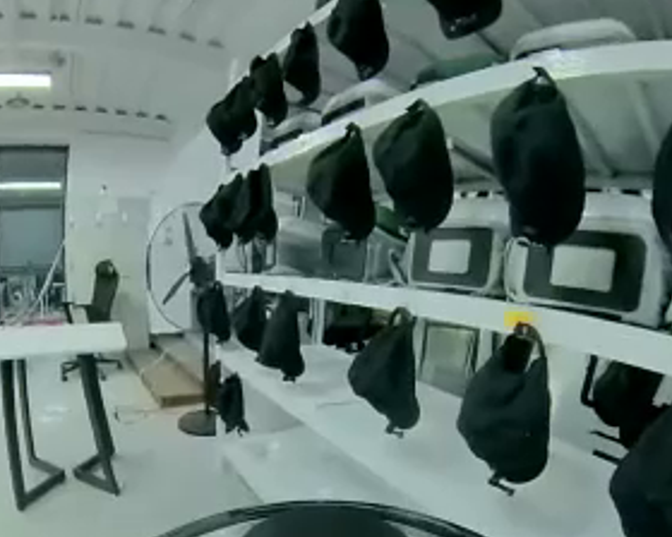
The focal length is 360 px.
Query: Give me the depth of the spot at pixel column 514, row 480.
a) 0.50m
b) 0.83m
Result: a) 0.50m
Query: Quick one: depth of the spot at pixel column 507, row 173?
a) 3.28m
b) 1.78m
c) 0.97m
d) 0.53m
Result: d) 0.53m
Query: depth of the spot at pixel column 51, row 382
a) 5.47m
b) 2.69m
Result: b) 2.69m
